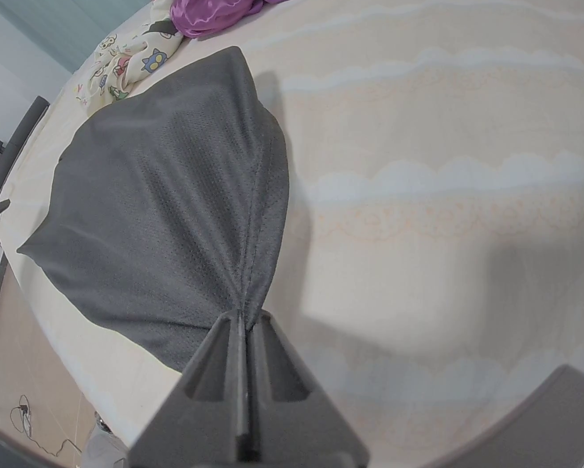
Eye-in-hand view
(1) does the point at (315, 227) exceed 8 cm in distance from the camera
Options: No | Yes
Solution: Yes
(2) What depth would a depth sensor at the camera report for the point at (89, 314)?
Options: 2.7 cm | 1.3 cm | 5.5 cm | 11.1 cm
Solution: 11.1 cm
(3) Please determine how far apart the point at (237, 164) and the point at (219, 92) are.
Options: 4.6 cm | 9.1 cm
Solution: 4.6 cm
